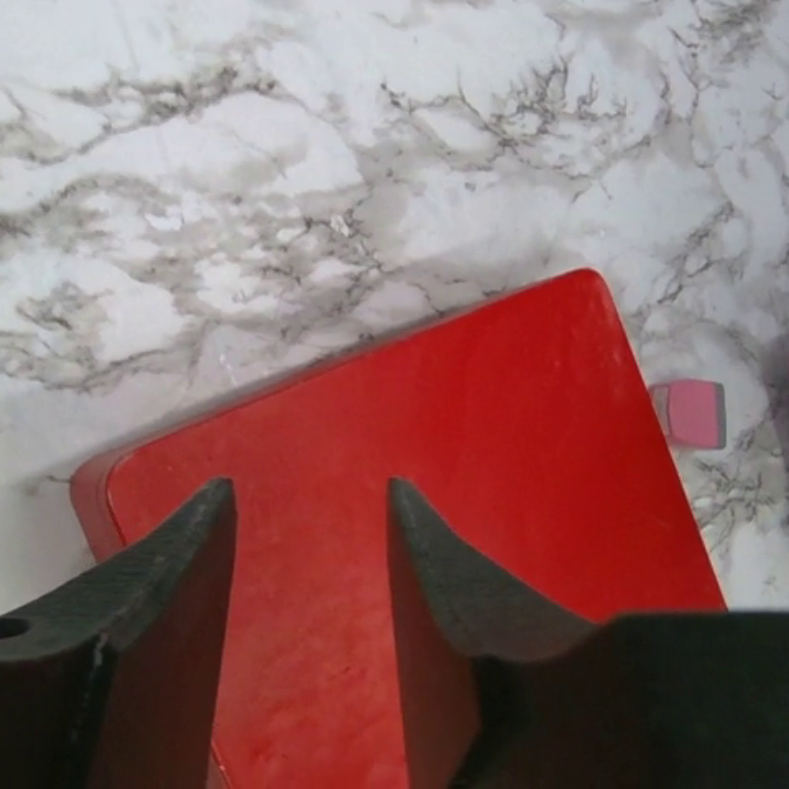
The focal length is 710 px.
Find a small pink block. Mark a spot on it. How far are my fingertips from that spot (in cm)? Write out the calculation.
Where the fingertips would meet: at (308, 493), depth ~ 14.9 cm
Small pink block: at (687, 398), depth ~ 43.7 cm
Ahead = object depth - fingertip depth = 43.7 - 14.9 = 28.8 cm
Right of the fingertips ~ 22.0 cm
Down from the fingertips ~ -2.1 cm
Total distance = sqrt(ahead**2 + right**2 + down**2) = sqrt(28.8**2 + 22.0**2 + (-2.1)**2) = 36.3 cm
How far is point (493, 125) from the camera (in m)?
0.41
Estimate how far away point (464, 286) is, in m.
0.38
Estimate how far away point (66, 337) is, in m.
0.28
